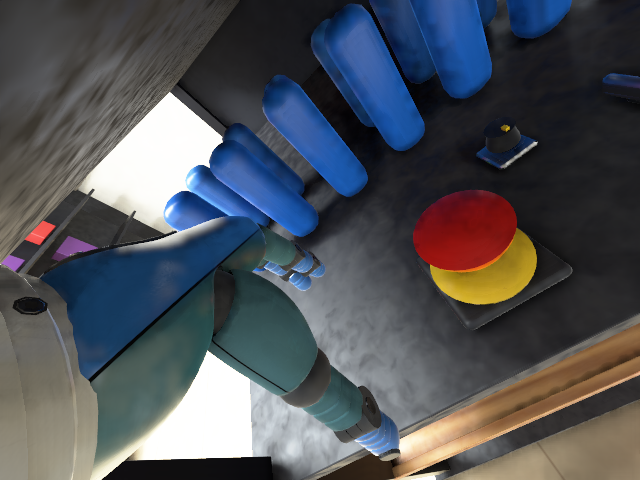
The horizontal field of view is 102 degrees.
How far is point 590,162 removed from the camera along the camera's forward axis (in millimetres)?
331

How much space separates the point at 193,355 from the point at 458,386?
0.339m

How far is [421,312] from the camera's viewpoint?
37.3 centimetres

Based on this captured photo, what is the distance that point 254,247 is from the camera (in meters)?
0.113

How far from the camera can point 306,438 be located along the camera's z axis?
1.277 ft

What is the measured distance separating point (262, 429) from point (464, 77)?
2.390 ft

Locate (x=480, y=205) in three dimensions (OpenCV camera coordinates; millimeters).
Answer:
(173, -37, 278)

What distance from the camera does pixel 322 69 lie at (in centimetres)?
126.0

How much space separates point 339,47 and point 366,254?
347 mm

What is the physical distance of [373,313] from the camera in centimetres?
42.2

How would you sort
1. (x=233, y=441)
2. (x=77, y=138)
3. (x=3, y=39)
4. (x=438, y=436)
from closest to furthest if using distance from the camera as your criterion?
1. (x=3, y=39)
2. (x=77, y=138)
3. (x=438, y=436)
4. (x=233, y=441)

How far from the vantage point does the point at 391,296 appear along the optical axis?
0.417 metres

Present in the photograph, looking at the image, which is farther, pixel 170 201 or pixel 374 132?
pixel 374 132

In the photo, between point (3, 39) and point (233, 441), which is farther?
point (233, 441)

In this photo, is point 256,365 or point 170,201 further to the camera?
point 170,201

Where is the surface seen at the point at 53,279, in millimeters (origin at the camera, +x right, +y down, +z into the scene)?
(-58, 9, 56)

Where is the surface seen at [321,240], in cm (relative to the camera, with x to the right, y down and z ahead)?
(0.4, 0.1, 60.3)

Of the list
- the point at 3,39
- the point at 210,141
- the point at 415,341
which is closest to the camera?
the point at 3,39

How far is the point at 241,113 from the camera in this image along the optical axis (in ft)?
4.507

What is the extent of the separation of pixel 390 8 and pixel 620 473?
1.300 m

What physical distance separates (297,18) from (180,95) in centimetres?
65.1

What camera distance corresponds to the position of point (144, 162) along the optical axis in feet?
12.139

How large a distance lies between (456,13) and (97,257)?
570 millimetres
